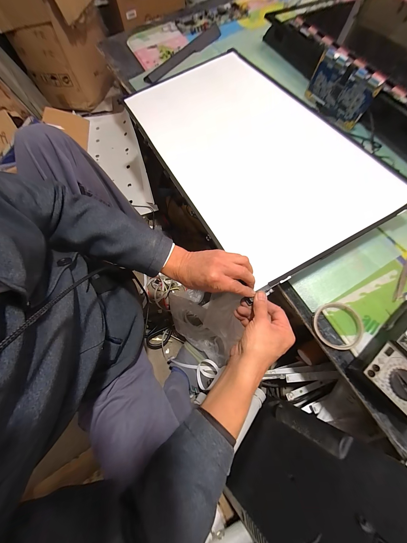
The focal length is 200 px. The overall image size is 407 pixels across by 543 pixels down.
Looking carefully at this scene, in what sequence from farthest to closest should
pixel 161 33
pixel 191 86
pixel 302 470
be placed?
pixel 161 33, pixel 191 86, pixel 302 470

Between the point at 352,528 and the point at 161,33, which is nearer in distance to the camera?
the point at 352,528

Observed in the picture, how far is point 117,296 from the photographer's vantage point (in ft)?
1.331

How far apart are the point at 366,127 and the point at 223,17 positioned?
78.5 cm

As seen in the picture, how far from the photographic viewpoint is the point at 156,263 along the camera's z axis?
13.34 inches

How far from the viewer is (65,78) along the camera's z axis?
0.826m

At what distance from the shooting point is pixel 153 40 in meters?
0.729

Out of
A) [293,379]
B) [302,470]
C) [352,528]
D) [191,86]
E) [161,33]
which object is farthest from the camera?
[161,33]

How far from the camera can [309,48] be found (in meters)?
0.625

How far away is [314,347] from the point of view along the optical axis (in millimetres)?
597

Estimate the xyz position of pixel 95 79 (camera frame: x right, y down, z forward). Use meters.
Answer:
(-0.533, -0.942, 0.902)

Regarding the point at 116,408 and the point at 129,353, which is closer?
the point at 116,408

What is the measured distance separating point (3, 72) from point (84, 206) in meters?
0.786

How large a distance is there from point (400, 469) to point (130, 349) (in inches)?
18.89

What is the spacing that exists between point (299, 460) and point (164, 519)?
0.977ft

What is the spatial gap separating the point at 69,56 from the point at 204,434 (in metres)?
1.339

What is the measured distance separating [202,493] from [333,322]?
0.351 m

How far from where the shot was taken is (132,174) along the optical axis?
887 millimetres

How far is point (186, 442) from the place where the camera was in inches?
10.29

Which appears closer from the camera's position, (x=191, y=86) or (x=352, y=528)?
(x=352, y=528)

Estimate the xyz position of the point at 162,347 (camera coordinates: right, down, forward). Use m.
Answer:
(-0.142, 0.251, 0.671)

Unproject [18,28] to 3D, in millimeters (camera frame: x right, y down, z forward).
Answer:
(-710, -928, 679)

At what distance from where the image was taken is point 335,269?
1.452ft
